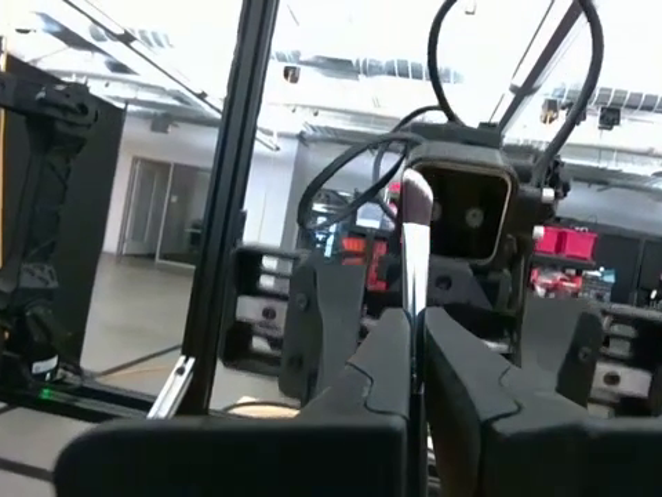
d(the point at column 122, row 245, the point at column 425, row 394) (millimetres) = 5263
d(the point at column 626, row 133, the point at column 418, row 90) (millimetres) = 1877
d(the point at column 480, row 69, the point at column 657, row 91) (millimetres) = 1449
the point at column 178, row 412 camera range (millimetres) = 542
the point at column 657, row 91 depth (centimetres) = 330
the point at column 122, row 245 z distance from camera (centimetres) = 487
